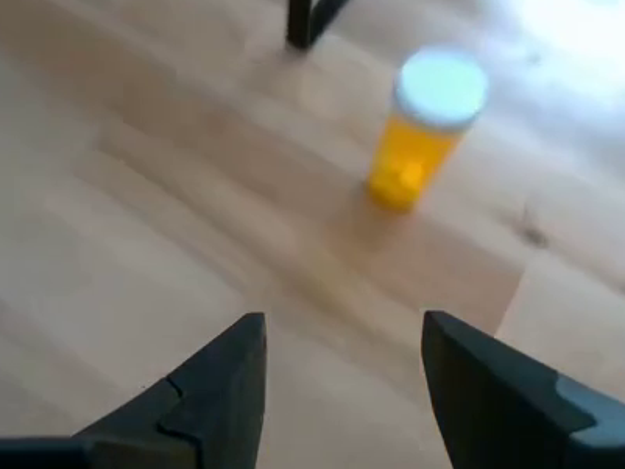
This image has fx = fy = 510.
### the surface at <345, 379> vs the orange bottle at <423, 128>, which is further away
The surface at <345, 379>

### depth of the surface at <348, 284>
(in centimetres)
19 centimetres

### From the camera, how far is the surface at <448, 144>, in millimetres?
156 millimetres

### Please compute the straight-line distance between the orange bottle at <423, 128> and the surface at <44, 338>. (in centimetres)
14 centimetres

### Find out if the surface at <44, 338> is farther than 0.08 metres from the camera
Yes

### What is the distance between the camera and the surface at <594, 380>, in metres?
0.18 metres

